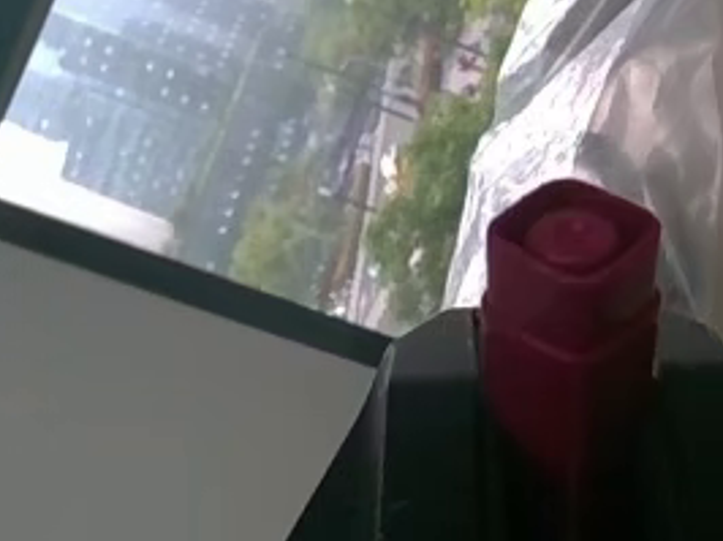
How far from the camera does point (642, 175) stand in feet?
1.299

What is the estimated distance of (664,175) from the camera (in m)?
0.398

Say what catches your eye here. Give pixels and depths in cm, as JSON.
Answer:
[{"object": "pink-capped pen", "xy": [572, 270], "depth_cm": 6.8}]

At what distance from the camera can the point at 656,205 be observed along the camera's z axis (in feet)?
1.289

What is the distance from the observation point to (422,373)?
0.078m

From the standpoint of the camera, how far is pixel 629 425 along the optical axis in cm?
7.3

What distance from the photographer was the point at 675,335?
8.2 cm

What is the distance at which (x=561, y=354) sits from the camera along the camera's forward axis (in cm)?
7.0
